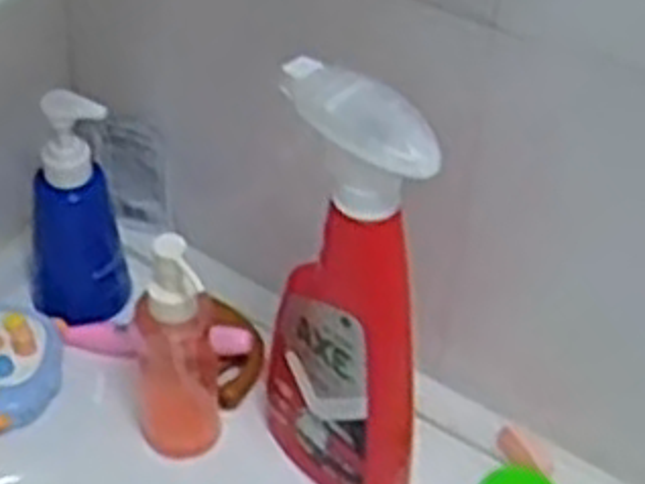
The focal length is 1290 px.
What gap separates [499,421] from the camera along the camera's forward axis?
78.6 centimetres

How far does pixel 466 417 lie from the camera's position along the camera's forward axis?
2.628ft

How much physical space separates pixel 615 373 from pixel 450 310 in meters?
0.101

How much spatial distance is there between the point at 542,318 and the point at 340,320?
15.5 centimetres

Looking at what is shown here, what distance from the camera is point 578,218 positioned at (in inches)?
27.84

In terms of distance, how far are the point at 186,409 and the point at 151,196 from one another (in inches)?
6.36

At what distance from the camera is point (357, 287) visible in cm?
65.7

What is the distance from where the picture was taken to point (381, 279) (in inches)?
25.76

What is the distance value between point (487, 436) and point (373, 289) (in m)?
0.174

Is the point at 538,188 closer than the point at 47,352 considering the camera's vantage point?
Yes

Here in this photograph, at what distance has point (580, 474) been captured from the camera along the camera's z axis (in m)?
0.767

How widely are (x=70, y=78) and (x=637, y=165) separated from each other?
0.364 meters

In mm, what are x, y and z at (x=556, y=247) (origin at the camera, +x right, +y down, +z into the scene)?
(128, 2, 729)

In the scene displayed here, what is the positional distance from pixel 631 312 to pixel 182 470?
0.274 meters

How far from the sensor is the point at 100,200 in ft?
2.601

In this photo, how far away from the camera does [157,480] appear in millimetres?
768

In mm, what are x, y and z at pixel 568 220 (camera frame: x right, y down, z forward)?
(131, -12, 712)

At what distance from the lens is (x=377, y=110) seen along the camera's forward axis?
23.34 inches

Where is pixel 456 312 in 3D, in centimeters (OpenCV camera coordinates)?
(8.0, 4.2, 79.7)
